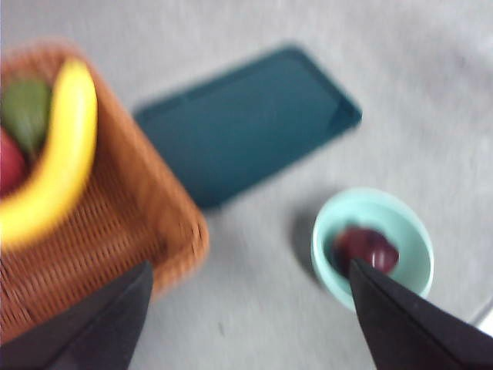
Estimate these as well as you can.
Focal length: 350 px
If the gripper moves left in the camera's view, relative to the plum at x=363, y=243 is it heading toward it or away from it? away from it
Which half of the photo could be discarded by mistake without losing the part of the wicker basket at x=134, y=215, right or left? right
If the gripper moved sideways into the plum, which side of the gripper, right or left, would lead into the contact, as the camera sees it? right
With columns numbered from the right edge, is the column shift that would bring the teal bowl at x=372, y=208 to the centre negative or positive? positive
